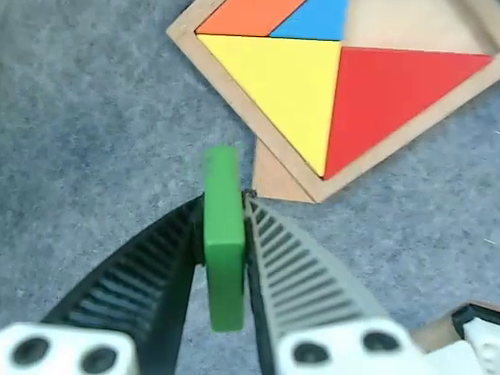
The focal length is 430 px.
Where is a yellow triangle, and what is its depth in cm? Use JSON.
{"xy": [288, 74], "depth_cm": 20.7}
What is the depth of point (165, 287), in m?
0.093
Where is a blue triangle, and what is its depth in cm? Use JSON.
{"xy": [319, 18], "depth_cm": 19.5}
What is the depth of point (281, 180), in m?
0.229
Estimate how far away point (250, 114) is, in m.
0.217
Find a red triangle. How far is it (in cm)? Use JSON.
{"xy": [388, 87], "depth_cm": 20.2}
